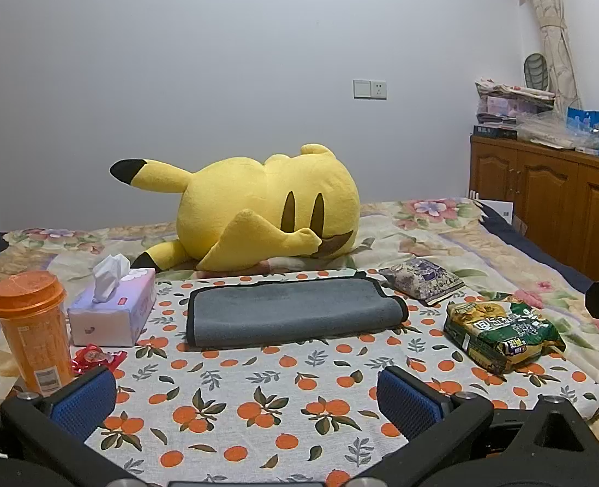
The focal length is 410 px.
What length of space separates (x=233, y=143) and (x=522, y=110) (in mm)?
1450

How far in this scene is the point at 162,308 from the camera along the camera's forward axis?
60.5 centimetres

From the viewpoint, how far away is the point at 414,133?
6.478ft

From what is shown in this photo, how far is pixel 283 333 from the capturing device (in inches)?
20.24

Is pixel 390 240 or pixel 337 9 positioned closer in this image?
pixel 390 240

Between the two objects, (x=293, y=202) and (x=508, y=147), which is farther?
(x=508, y=147)

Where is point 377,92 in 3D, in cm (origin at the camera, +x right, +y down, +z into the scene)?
(39.4, -74.1, 188.3)

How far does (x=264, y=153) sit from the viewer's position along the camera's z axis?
1.86m

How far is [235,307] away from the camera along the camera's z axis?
584 mm

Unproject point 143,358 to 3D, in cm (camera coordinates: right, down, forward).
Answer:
(-19.2, 14.2, 46.1)

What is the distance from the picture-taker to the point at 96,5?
148.0 cm

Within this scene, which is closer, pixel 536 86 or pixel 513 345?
pixel 513 345

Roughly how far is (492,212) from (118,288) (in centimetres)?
112.9

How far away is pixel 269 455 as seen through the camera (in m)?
0.32

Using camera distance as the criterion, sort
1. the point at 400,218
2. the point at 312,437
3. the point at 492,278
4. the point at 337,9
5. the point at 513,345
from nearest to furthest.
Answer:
the point at 312,437 → the point at 513,345 → the point at 492,278 → the point at 400,218 → the point at 337,9

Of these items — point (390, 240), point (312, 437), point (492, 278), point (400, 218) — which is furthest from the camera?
point (400, 218)

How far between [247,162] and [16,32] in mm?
1603

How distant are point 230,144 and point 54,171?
859 mm

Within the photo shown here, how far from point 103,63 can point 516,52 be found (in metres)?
2.20

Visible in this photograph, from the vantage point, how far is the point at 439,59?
189.1cm

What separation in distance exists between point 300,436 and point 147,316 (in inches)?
12.77

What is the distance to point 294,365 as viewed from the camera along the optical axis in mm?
463

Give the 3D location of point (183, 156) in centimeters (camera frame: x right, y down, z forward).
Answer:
(-52.2, -40.3, 178.3)
